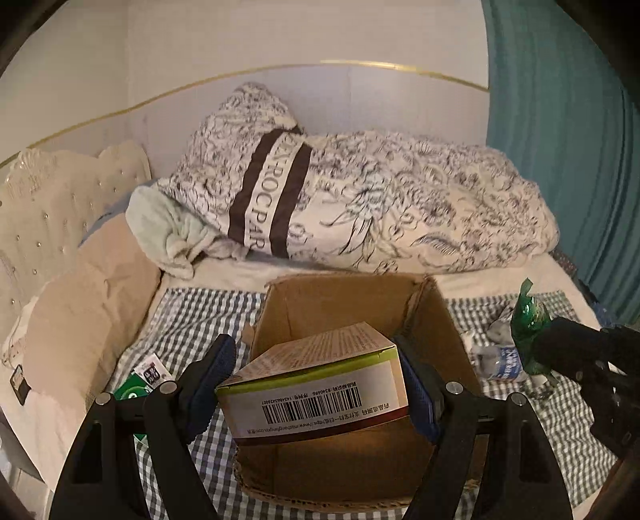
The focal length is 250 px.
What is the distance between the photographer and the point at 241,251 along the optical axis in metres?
0.612

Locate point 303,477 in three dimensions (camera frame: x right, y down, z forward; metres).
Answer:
(-0.009, 0.261, 0.238)

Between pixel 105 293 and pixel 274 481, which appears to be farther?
pixel 105 293

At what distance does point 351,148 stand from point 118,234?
0.712m

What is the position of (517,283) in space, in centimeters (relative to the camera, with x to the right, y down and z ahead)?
(56.3, 2.4, 49.3)

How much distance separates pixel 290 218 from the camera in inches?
19.28

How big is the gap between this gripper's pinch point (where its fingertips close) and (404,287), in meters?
0.242

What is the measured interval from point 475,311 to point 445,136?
971 millimetres

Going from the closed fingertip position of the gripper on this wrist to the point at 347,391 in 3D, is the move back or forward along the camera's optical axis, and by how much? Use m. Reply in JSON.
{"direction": "back", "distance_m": 0.051}

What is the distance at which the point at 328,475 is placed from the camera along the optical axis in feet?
0.787

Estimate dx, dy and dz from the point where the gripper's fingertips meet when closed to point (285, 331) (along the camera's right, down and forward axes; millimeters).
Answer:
(-38, 51, 234)

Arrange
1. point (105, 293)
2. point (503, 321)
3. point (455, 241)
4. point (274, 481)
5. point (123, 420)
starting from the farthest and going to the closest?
point (455, 241)
point (105, 293)
point (503, 321)
point (274, 481)
point (123, 420)

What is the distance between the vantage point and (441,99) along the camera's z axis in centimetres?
83.6

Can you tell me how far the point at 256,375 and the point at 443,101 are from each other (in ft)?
4.356

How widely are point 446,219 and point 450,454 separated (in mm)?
568

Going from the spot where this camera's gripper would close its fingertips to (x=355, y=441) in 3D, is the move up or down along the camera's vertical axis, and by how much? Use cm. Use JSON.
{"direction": "down", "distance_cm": 19.2}

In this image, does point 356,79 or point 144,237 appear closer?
point 144,237

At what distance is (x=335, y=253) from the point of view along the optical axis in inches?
19.95

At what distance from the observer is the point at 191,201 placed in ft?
1.681

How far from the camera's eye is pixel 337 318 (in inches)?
14.70

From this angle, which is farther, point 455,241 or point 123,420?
point 455,241

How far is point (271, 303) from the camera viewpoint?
30.7 cm

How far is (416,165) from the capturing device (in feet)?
2.020

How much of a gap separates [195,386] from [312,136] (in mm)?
931

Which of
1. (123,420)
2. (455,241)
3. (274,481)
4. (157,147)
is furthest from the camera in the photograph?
(157,147)

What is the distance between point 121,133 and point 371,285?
5.466 ft

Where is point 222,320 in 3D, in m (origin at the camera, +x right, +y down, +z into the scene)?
(-0.172, 0.090, 0.459)
